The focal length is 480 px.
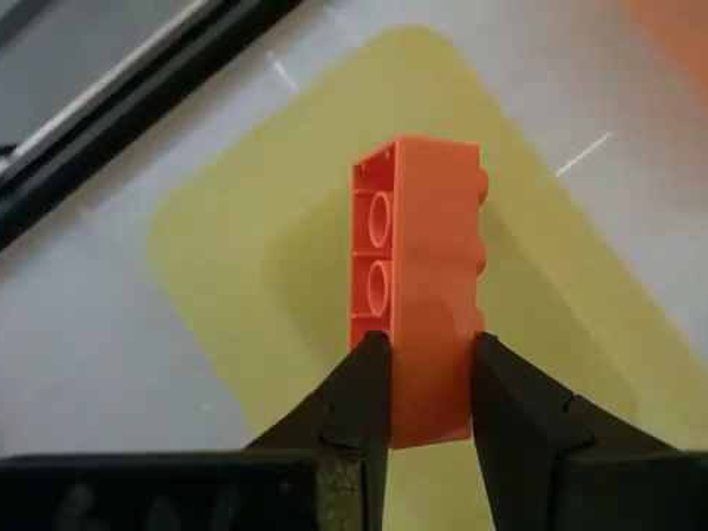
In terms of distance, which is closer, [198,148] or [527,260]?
[527,260]

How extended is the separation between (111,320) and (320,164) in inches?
5.20

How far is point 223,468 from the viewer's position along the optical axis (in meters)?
0.04

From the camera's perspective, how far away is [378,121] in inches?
8.92

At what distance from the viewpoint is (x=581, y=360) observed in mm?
197

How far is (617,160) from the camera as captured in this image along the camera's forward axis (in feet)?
0.66

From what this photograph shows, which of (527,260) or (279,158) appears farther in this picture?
(279,158)

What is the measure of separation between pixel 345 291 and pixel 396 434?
132 millimetres

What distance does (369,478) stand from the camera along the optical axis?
0.232 feet

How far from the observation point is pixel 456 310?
96mm

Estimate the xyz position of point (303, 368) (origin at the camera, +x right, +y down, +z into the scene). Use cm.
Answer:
(-2.3, 4.8, 22.4)

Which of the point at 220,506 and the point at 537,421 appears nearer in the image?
the point at 220,506

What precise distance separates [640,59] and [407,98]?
0.343 ft

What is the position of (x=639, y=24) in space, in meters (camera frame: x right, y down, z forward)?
(0.127, -0.108, 0.203)

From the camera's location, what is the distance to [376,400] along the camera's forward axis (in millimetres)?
75

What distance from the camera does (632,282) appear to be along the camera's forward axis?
0.20 m

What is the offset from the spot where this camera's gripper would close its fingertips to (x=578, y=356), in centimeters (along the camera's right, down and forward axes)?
(7.9, 1.9, 8.9)

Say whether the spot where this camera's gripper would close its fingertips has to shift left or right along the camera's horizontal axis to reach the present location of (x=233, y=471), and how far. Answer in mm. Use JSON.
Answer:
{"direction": "left", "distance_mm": 26}

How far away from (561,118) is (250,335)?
175mm

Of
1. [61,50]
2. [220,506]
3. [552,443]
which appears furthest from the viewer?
[61,50]

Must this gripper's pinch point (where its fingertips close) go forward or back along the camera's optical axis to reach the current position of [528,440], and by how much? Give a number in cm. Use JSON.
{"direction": "back", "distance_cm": 4.0}

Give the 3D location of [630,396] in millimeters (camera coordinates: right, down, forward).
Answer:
(116, 55, 192)

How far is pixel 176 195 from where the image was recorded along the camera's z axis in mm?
246

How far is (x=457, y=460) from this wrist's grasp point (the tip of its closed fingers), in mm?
120

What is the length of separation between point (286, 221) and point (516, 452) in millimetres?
177

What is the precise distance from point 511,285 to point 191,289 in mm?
153

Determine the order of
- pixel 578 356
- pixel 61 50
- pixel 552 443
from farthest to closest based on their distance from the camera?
pixel 61 50
pixel 578 356
pixel 552 443
